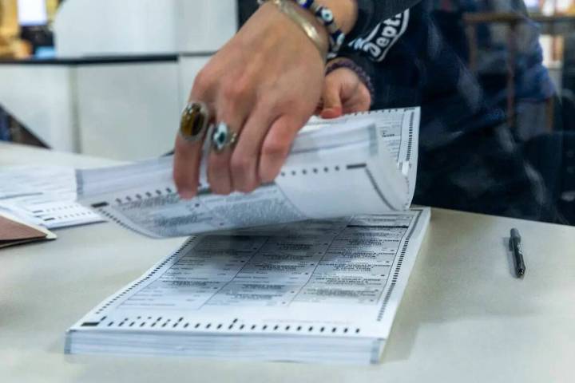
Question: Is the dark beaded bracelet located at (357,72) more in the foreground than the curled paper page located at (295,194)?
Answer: nope

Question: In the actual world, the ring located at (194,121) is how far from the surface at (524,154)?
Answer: approx. 643 millimeters

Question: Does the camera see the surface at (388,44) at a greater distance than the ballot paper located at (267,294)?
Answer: yep

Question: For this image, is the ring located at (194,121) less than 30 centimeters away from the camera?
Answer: nope

